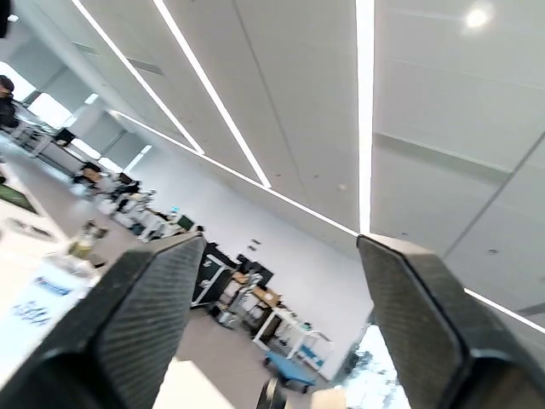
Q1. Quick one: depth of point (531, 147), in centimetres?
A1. about 157.5 cm

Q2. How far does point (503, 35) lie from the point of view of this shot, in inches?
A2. about 48.6 in

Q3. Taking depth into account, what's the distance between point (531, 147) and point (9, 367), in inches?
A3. about 95.1 in

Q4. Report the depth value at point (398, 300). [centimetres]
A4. about 7.0 cm

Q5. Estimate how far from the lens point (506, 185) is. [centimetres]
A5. about 188.6 cm

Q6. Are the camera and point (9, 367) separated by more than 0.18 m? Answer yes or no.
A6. yes

